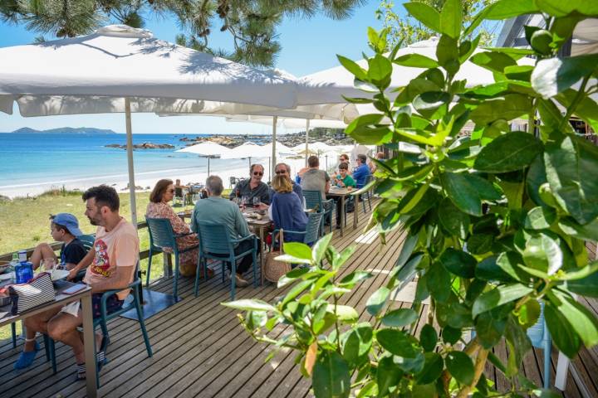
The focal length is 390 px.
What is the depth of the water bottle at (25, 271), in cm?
273.6
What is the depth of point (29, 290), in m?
2.371
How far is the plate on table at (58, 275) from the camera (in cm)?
275.2
